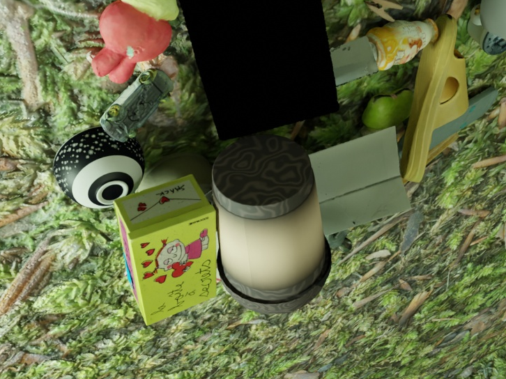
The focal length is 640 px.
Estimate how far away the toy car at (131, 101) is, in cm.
81.0
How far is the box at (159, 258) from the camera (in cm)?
90.6
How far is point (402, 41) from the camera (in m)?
0.90
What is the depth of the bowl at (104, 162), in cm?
85.2
